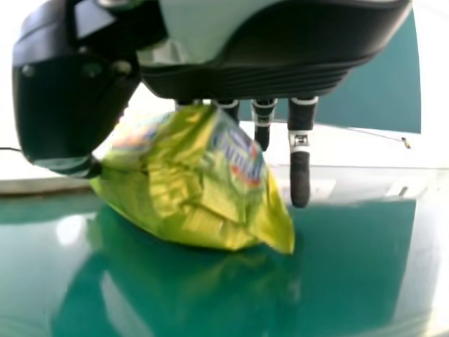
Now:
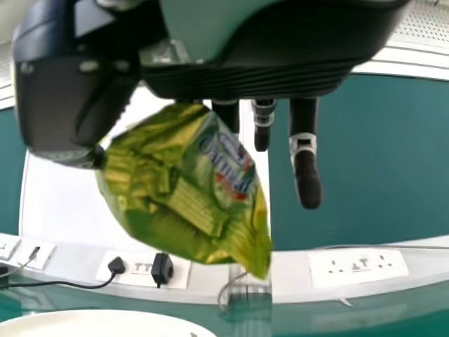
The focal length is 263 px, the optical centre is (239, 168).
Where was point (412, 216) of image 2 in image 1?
[347, 105]
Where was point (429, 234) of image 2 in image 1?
[362, 125]
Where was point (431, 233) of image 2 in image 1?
[364, 124]
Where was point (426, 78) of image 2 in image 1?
out of view
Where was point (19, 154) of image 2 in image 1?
out of view
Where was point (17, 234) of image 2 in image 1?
out of view
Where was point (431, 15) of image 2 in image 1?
out of view
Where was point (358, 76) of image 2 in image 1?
out of view
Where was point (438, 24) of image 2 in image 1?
out of view
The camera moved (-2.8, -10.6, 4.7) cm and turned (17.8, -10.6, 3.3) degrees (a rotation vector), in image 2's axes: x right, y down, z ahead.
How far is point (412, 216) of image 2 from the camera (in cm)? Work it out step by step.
Same point in image 1: (347, 105)
Lens distortion: too large to triangulate
Depth ≈ 57.2 cm
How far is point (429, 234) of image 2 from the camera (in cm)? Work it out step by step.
Same point in image 1: (362, 125)
Lens distortion: too large to triangulate
Depth ≈ 55.6 cm
